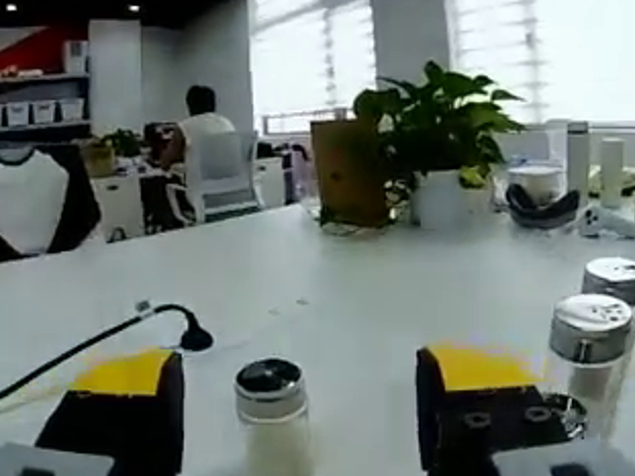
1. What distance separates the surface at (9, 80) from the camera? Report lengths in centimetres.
352.6 cm.
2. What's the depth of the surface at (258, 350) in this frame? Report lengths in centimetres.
46.5 cm.
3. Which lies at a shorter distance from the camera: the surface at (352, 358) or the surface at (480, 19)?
The surface at (352, 358).
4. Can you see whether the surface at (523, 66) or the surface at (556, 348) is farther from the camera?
The surface at (523, 66).
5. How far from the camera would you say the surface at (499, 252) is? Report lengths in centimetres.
72.3 cm.
